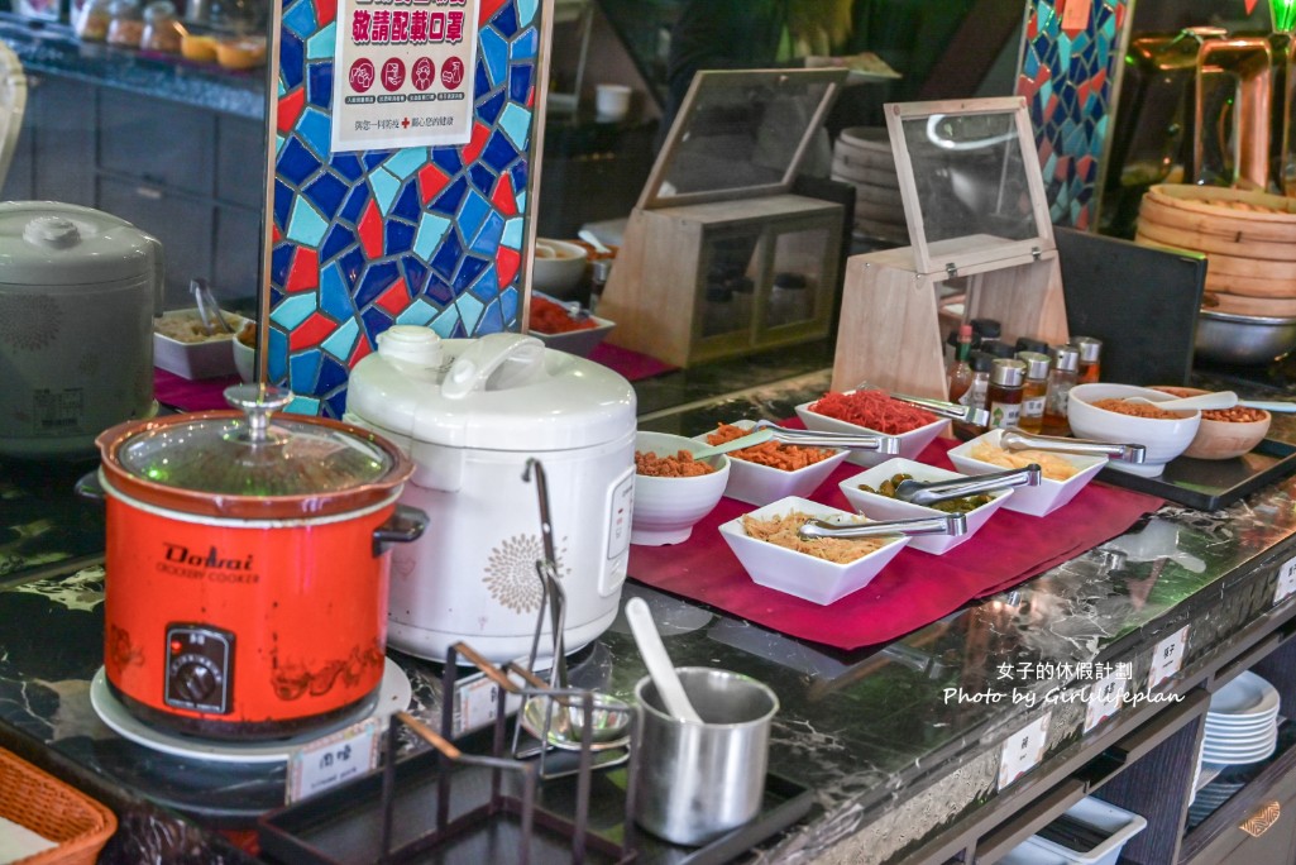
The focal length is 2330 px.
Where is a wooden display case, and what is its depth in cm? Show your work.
Location: (951, 245)
Endpoints: (897, 391), (1012, 98)
Span in pixels = √((1012 − 897)² + (391 − 98)²) = 315 px
True span ≈ 42.3 cm
Depth = focal length × true span ÷ span in pixels = 2330 × 42.3 ÷ 315 = 312.9 cm
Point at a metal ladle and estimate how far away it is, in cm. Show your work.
Location: (562, 697)
Endpoints: (527, 460), (579, 749)
Span in pixels = √((579 − 527)² + (749 − 460)²) = 294 px
True span ≈ 25.8 cm
Depth = focal length × true span ÷ span in pixels = 2330 × 25.8 ÷ 294 = 204.5 cm
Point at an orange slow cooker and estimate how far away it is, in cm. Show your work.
Location: (248, 567)
Endpoints: (232, 739), (263, 388)
Span in pixels = √((263 − 232)² + (739 − 388)²) = 352 px
True span ≈ 29.0 cm
Depth = focal length × true span ÷ span in pixels = 2330 × 29.0 ÷ 352 = 192.0 cm
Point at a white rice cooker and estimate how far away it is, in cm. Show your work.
Location: (488, 487)
Endpoints: (476, 342), (525, 655)
Span in pixels = √((525 − 476)² + (655 − 342)²) = 317 px
True span ≈ 29.0 cm
Depth = focal length × true span ÷ span in pixels = 2330 × 29.0 ÷ 317 = 213.2 cm
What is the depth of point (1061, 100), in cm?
369.8
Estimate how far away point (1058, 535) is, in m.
2.707
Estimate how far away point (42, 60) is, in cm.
214.5
